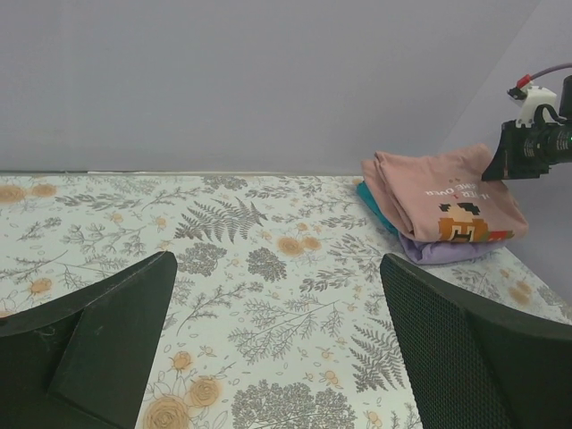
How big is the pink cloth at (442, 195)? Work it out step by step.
Actual size ≈ 25.2 cm
Edges: (375, 200), (508, 191)
Size in the image = √((508 - 375)² + (200 - 191)²) = 133 px
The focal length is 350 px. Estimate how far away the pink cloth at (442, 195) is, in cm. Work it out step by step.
Depth = focal length × actual size / size in the image = 350 × 25.2 / 133 = 66.3 cm
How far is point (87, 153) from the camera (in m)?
0.530
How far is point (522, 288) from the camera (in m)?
0.639
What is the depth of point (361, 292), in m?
0.507
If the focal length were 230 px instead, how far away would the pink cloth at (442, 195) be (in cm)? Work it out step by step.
Depth = focal length × actual size / size in the image = 230 × 25.2 / 133 = 43.6 cm
